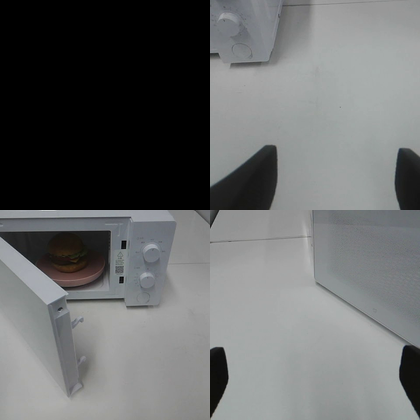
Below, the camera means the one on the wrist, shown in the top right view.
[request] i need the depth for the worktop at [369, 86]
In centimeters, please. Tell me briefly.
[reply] Measured from the camera, the worktop at [369, 86] is 47.8 cm away.
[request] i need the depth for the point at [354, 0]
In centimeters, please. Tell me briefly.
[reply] Measured from the camera, the point at [354, 0] is 67.9 cm away.
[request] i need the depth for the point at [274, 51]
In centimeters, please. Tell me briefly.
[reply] Measured from the camera, the point at [274, 51] is 56.8 cm away.
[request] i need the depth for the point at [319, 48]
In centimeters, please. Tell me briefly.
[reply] Measured from the camera, the point at [319, 48] is 56.0 cm away.
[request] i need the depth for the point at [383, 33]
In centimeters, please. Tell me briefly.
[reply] Measured from the camera, the point at [383, 33] is 57.9 cm away.
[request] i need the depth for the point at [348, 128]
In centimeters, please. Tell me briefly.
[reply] Measured from the camera, the point at [348, 128] is 42.2 cm away.
